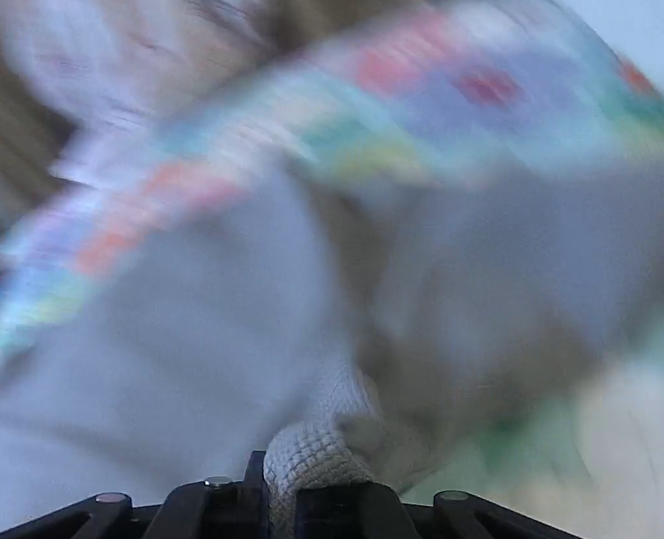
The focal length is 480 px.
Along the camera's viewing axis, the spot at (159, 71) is 61 cm out.
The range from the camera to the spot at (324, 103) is 43 cm.
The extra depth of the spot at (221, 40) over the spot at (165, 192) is 15 cm.
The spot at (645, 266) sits 18 cm from the camera.
